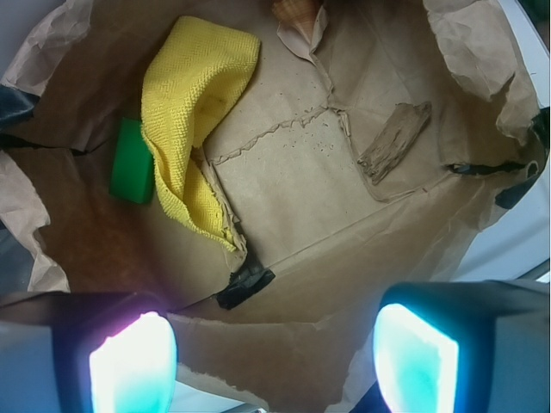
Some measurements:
Nearer to camera: the yellow cloth, or the spot at (256, 85)?
Answer:
yellow cloth
How far back from the lens is the green block? Give it in millimetres.
Answer:
213
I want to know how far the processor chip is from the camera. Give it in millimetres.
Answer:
Not in this picture.
Find the wood chip. Give the pixel, then the depth in millimetres.
Answer:
(394, 142), 204 mm
From where this photo was taken, how far away is the spot at (351, 157)? Give it in millimetres.
Answer:
213
